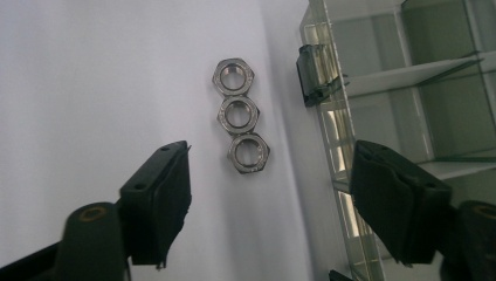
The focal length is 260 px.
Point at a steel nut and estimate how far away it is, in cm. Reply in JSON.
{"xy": [238, 101], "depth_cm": 14.0}
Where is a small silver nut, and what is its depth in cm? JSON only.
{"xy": [232, 66], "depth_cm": 14.3}
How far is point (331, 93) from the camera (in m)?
0.12
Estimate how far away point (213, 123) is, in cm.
14.9
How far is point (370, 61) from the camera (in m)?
0.15
